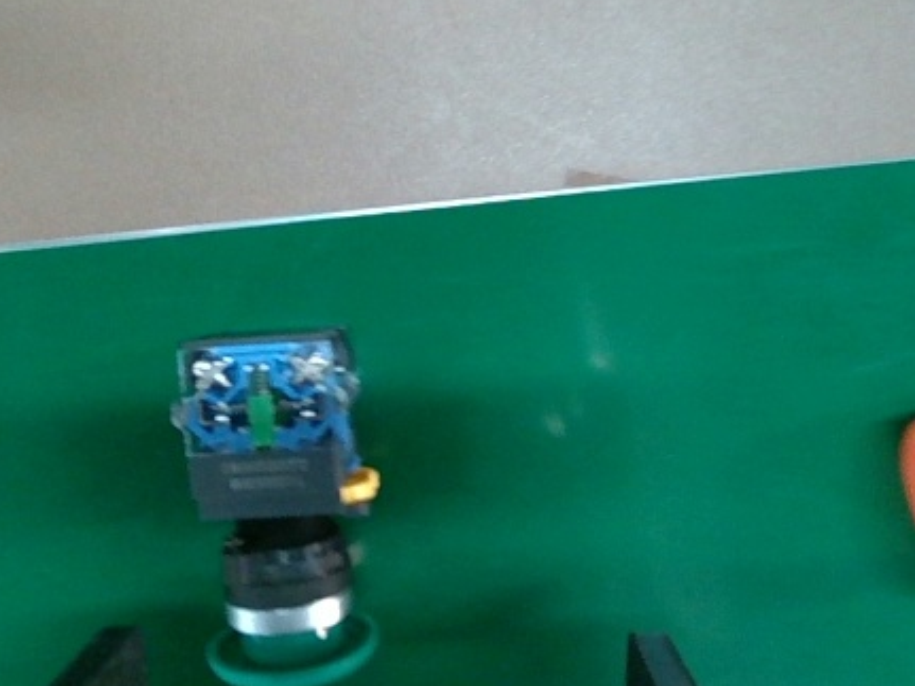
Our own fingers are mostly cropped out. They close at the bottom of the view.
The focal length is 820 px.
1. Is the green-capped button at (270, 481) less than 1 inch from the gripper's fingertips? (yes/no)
no
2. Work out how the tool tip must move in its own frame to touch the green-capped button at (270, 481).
28 mm left, 30 mm up, 22 mm forward
